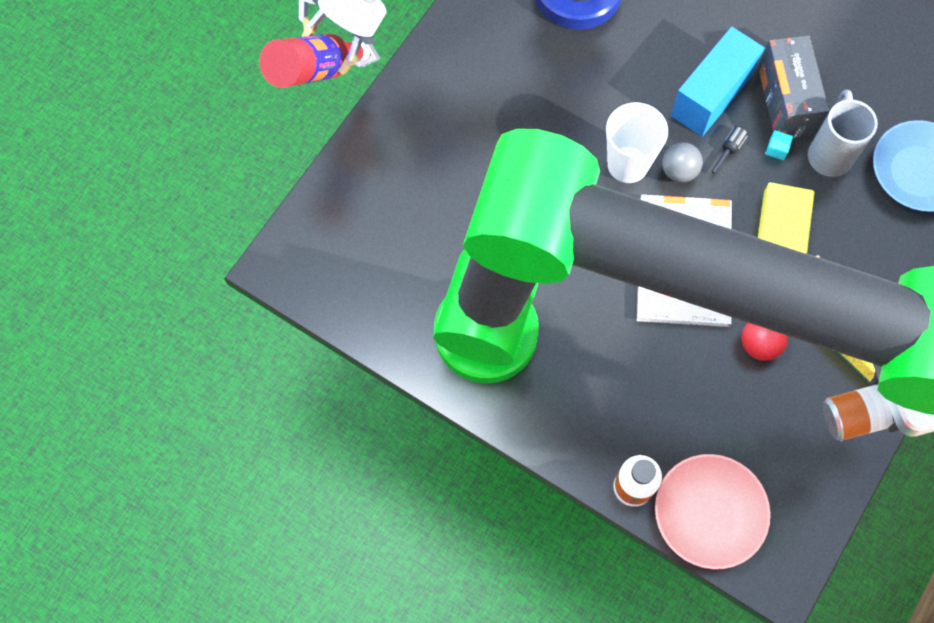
Prompt: How do the ball located at (682, 162) and the point at (673, 572) compare, which is closer to the camera?
Response: The ball located at (682, 162)

Prompt: How do the box located at (793, 87) and the point at (768, 254) compare, which is closer to the camera?
Response: The point at (768, 254)

Prompt: How do the sponge located at (786, 216) and the point at (255, 318) compare, which is closer to the camera?
Response: The sponge located at (786, 216)

Prompt: How do the point at (245, 510) and the cup located at (634, 138) compare, which is closer to the camera?
Response: The cup located at (634, 138)

